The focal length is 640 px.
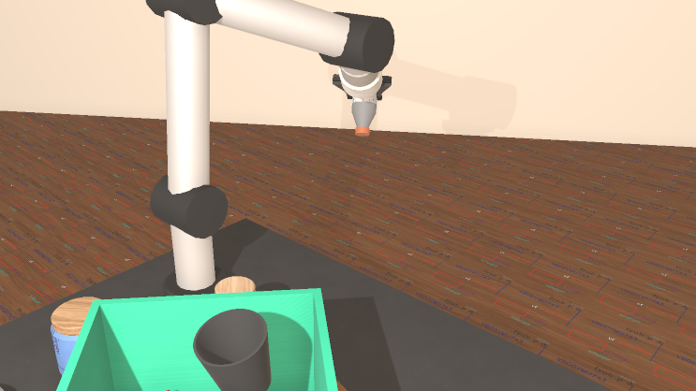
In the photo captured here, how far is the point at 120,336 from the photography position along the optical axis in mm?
839

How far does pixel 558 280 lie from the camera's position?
268.4 cm

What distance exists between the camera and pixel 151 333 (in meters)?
0.844

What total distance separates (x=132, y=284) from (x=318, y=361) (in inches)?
20.39

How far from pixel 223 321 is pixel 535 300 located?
200.1 cm

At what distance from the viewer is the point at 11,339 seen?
1.013m

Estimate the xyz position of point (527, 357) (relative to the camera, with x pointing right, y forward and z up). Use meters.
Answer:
(0.279, 1.005, -0.252)

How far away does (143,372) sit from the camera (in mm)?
869

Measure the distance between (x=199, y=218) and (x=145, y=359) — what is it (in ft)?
0.817

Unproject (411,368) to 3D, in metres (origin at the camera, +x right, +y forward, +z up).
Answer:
(0.096, 0.976, -0.263)

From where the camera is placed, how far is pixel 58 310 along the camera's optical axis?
0.923 m

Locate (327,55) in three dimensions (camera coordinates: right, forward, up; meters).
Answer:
(-0.035, 1.061, 0.234)

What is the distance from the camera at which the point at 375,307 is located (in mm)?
1118

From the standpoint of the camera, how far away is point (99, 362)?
0.805m

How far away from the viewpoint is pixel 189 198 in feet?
3.281

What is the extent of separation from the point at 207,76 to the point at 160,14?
114 mm

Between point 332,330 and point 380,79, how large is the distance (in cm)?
47.7
